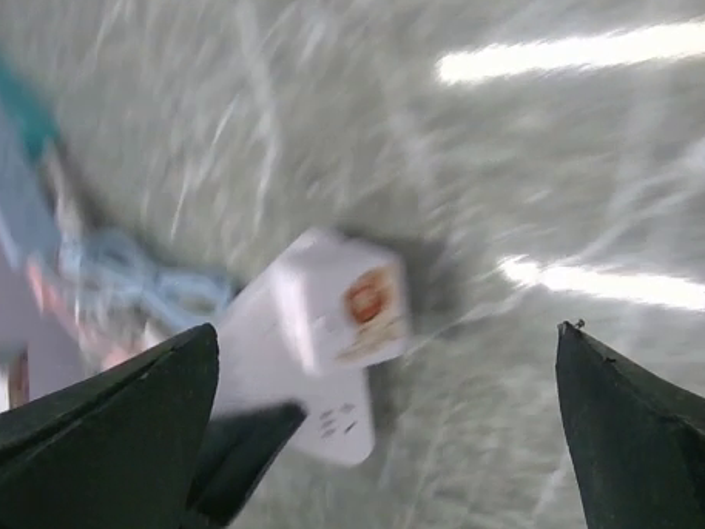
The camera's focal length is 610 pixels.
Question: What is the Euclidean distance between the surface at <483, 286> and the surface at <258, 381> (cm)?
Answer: 14.2 cm.

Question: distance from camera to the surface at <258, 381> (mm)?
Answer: 358 mm.

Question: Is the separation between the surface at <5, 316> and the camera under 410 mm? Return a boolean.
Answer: False

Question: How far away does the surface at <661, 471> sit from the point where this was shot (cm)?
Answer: 8.1 cm.

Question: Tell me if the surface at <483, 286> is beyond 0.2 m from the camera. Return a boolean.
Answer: True

